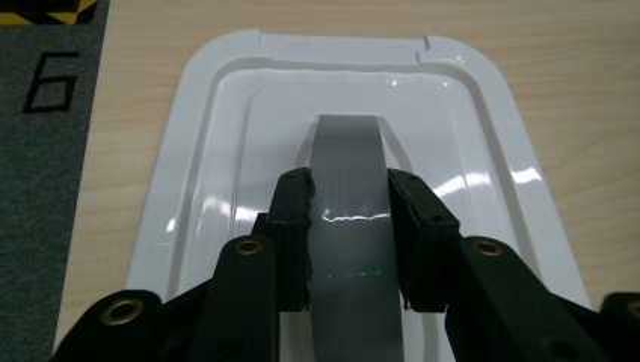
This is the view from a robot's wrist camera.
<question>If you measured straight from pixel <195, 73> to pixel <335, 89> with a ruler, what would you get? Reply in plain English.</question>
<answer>The real-world distance between pixel <195, 73> and pixel <335, 89> is approximately 7.3 cm.</answer>
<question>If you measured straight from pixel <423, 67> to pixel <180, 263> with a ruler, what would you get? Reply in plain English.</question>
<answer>The real-world distance between pixel <423, 67> and pixel <180, 263> is approximately 16.0 cm.</answer>
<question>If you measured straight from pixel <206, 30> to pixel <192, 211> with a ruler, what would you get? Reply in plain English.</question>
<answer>The real-world distance between pixel <206, 30> and pixel <192, 211> is approximately 11.2 cm.</answer>
